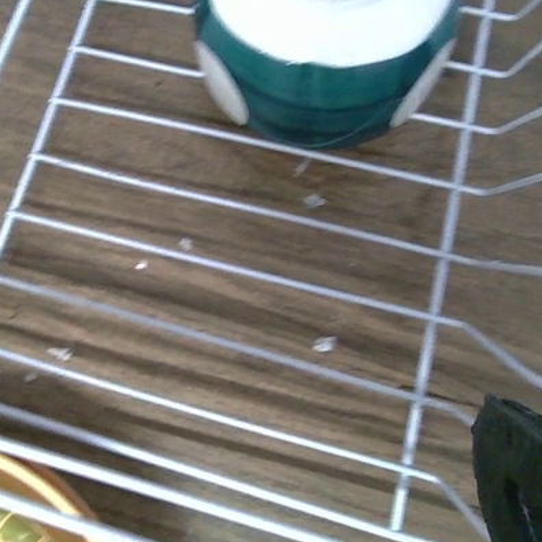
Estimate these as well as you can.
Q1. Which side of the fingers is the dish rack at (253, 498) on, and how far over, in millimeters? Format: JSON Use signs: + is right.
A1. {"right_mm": 13}

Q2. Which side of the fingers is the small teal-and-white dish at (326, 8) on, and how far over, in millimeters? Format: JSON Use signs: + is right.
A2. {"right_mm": 36}

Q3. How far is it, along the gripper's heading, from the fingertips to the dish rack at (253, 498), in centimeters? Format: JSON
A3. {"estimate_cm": 8.5}

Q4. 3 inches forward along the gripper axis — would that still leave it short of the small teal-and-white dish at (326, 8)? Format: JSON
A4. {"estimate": true}

